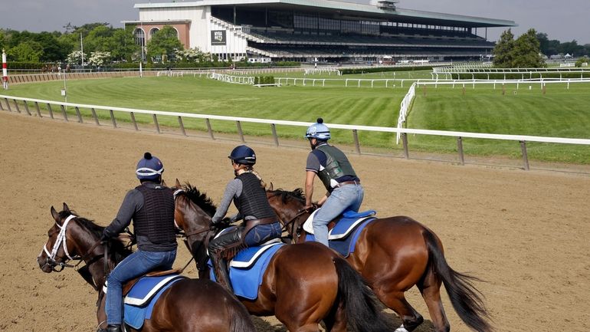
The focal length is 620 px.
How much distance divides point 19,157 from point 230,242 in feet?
45.4

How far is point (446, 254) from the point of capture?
921 cm

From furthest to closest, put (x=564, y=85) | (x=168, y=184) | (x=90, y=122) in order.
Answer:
(x=564, y=85) → (x=90, y=122) → (x=168, y=184)

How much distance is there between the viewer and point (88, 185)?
14.1 meters

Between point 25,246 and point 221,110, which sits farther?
point 221,110

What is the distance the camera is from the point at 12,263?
9109 millimetres

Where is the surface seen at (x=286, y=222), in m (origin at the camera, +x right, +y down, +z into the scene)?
(-0.10, 0.67, 7.31)

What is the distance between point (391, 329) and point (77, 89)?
165 ft

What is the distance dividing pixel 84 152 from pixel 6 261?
32.0 feet

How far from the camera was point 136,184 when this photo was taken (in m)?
14.3

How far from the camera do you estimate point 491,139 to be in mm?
21422

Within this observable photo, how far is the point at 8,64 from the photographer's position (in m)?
69.4

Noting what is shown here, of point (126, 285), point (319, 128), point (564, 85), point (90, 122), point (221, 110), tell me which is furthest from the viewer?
point (564, 85)

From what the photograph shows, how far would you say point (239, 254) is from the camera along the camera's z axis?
19.4 feet

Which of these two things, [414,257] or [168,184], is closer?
[414,257]

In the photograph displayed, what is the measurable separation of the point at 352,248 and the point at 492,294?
246 centimetres

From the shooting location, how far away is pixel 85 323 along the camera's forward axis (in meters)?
7.10

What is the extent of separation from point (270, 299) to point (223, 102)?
34.4 meters

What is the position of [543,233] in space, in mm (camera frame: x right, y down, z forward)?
(4149, 1125, 10320)

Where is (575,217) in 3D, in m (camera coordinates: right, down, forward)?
(5.08, 0.93, 11.22)

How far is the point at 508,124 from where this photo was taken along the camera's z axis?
79.7 ft

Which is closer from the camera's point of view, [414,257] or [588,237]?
[414,257]

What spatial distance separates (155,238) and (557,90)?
38236mm
